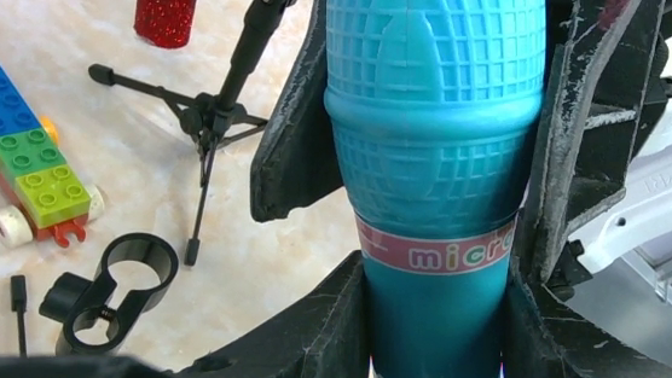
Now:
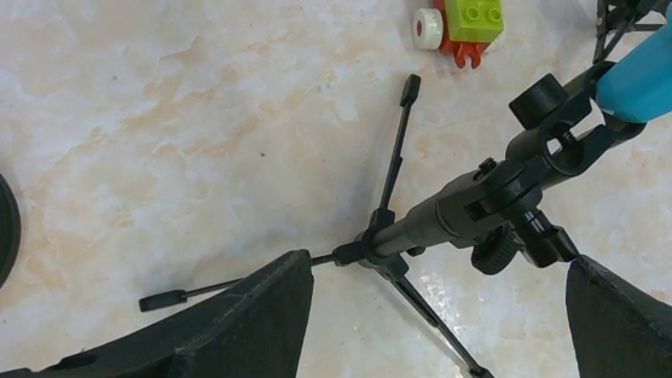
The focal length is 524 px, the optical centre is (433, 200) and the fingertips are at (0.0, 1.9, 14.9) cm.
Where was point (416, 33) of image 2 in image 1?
[0, 235]
